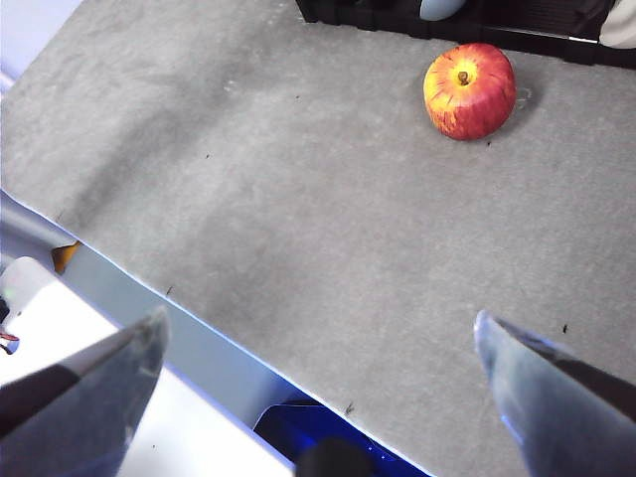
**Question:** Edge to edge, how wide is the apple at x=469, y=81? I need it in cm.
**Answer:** 6.7 cm.

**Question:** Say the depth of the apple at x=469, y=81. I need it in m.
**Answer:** 0.345 m.

